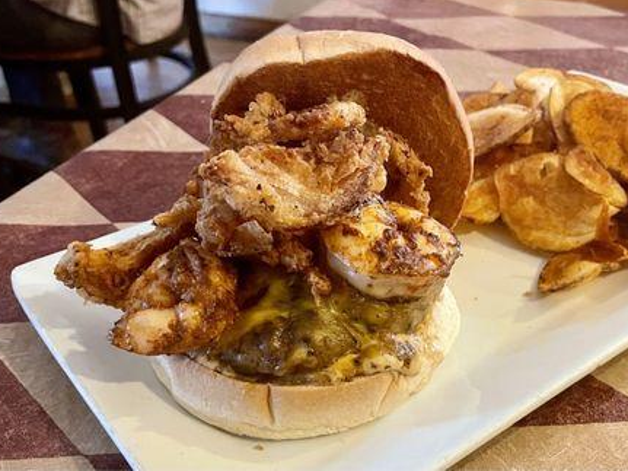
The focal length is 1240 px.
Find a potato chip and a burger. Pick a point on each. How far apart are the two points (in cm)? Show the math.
Potato chip: at (547, 203), depth ≈ 57.6 cm
Burger: at (300, 241), depth ≈ 46.5 cm
Gap across the image ≈ 10.6 cm
Depth gap = 57.6 − 46.5 = 11.1 cm
Distance = √(gap across the image² + depth gap²) = √(10.6² + 11.1²) = 15.3 cm
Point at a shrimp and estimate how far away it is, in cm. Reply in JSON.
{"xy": [391, 251], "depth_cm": 45.3}
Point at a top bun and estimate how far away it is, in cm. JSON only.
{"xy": [383, 92], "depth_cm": 51.1}
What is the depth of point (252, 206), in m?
0.438
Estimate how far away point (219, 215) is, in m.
0.449
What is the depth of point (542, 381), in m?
0.484
